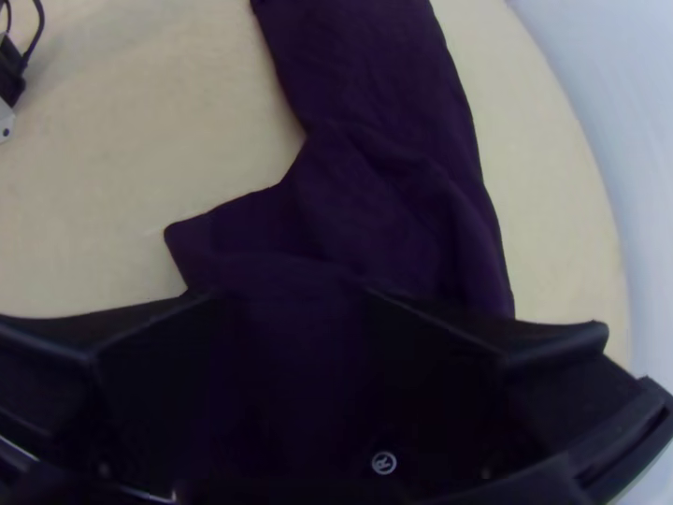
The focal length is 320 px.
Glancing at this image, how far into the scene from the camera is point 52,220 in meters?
0.162

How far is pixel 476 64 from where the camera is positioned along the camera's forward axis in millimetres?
287

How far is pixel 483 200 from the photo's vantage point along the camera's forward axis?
0.205 meters

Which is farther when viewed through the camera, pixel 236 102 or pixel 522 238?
pixel 522 238

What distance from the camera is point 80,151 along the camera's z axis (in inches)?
6.81

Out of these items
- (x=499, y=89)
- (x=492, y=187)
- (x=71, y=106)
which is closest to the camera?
(x=71, y=106)

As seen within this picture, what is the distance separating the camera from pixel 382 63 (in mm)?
212

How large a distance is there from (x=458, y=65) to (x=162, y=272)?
1.089 ft

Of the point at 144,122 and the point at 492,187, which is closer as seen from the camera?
the point at 144,122

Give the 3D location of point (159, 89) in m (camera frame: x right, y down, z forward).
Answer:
(-0.134, -0.123, 0.195)

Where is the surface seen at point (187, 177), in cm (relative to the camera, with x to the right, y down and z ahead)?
(-9.9, -4.9, 19.4)

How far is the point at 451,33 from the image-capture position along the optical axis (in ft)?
0.943

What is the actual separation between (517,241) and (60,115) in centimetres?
41.0

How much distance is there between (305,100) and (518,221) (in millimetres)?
215

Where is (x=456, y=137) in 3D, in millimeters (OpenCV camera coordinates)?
(90, -80, 212)

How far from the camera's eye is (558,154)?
0.301m

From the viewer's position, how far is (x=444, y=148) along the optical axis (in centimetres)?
20.8

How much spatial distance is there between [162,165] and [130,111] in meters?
0.057

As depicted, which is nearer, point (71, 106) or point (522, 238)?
point (71, 106)

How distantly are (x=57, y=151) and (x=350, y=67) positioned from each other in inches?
9.27

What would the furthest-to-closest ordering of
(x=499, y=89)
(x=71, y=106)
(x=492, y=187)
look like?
(x=499, y=89)
(x=492, y=187)
(x=71, y=106)

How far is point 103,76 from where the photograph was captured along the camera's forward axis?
18.3 cm

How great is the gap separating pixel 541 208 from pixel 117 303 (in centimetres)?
37.2
